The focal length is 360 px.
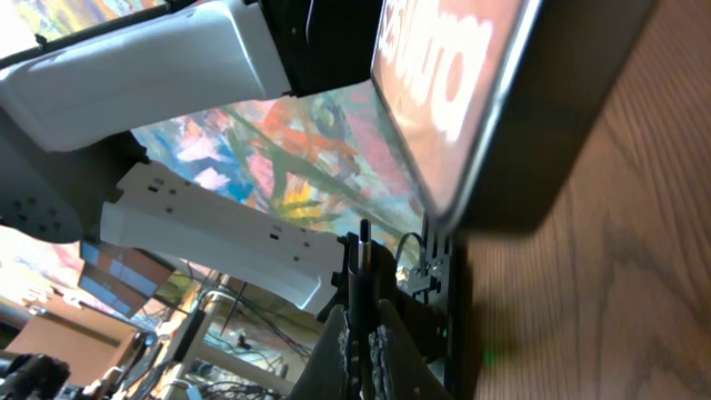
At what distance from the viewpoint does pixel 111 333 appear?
3.112 metres

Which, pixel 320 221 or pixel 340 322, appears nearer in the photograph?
pixel 340 322

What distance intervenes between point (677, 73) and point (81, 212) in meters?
0.546

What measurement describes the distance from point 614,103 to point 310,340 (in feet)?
5.444

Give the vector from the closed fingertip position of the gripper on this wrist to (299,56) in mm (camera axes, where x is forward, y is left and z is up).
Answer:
(83, 26, 105)

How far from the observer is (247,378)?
1.394 metres

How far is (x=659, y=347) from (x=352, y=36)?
0.295 m

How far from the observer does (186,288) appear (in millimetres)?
1722

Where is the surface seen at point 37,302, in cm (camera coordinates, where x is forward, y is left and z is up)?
(302.6, 267.2, -88.7)

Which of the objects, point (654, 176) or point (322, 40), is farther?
point (654, 176)

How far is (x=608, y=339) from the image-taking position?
280 millimetres

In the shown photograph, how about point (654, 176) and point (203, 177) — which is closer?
point (654, 176)

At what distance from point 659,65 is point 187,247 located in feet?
1.658

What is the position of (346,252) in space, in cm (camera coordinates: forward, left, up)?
(34.0, 0.6, -5.1)

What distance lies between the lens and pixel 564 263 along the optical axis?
1.128 ft

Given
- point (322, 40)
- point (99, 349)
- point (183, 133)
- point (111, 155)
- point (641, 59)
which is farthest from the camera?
point (99, 349)

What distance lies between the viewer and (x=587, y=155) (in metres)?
0.393

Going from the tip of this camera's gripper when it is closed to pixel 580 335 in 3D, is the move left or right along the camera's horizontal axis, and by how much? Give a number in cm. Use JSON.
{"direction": "right", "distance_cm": 19.1}

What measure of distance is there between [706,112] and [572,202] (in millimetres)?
129

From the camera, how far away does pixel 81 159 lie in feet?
0.851

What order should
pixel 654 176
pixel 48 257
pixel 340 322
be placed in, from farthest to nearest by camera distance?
1. pixel 48 257
2. pixel 654 176
3. pixel 340 322

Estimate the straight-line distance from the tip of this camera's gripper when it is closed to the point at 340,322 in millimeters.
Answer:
13

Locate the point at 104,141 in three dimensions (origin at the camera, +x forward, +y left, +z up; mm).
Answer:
(275, 190, 44)

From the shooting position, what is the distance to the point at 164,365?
1209mm

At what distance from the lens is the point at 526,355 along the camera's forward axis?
0.326m

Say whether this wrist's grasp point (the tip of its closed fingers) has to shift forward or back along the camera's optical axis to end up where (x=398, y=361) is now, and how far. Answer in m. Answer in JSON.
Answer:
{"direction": "back", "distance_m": 0.027}

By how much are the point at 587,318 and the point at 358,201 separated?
0.873 meters
